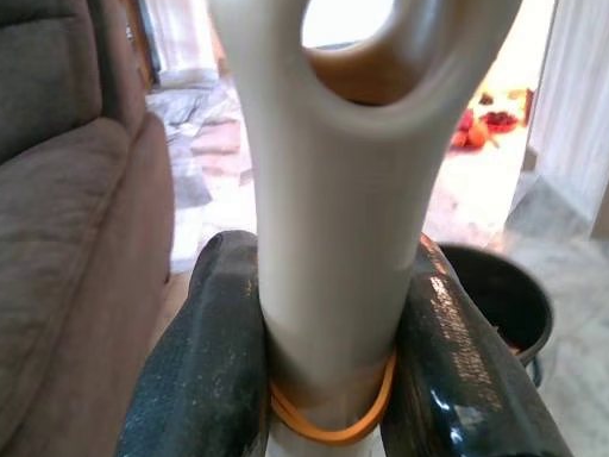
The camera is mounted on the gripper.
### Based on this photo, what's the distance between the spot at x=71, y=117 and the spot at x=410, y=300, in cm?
91.3 cm

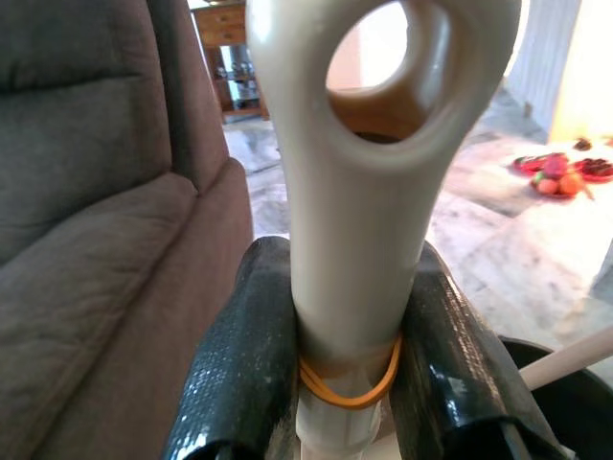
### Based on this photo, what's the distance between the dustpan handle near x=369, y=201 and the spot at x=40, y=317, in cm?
50.1 cm

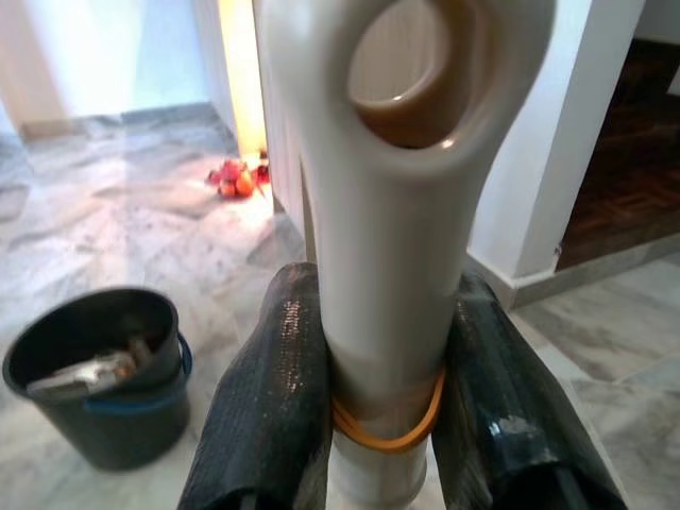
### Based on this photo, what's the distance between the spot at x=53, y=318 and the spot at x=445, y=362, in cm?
98.0 cm

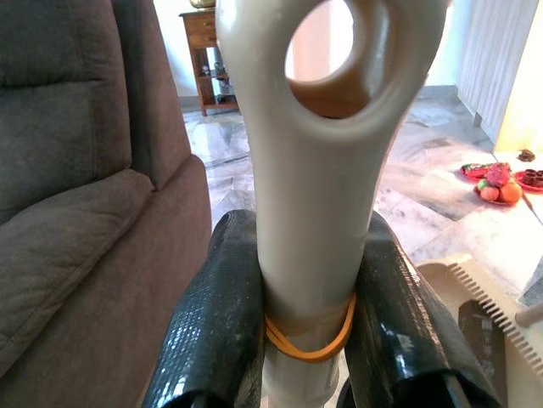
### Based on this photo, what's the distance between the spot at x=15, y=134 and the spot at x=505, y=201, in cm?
159.0 cm

